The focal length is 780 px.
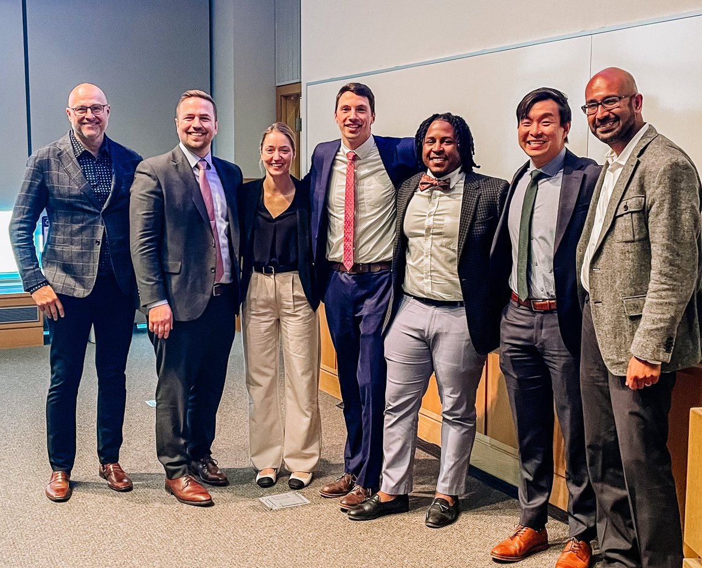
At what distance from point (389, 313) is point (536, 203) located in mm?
806

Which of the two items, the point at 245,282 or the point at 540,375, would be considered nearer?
the point at 540,375

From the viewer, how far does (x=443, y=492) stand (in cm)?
323

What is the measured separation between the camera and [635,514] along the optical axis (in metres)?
2.47

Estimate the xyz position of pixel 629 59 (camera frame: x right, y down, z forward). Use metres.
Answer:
(1.08, -0.87, 3.02)

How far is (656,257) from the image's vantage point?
230 centimetres

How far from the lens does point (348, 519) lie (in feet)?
10.7

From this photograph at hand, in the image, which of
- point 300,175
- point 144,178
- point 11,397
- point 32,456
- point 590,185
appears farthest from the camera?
point 300,175

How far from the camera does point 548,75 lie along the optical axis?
3430mm

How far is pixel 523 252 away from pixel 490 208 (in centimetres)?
29

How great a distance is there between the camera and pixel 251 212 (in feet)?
11.5

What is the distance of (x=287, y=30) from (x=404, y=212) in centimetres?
457

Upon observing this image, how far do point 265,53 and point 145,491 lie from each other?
4933 mm

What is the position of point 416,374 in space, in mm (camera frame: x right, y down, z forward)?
(270, 371, 3198)

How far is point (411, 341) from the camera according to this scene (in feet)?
10.4

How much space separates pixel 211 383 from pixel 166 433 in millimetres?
307

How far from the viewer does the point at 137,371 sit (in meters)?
5.88

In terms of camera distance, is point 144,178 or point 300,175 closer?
point 144,178

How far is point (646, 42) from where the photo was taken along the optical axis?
295 cm

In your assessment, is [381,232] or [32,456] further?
[32,456]

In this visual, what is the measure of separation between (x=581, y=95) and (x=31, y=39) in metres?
5.32

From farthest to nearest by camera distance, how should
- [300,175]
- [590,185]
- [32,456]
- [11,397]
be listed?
[300,175], [11,397], [32,456], [590,185]

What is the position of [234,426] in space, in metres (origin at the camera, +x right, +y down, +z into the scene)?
(-0.69, 0.84, 4.59)
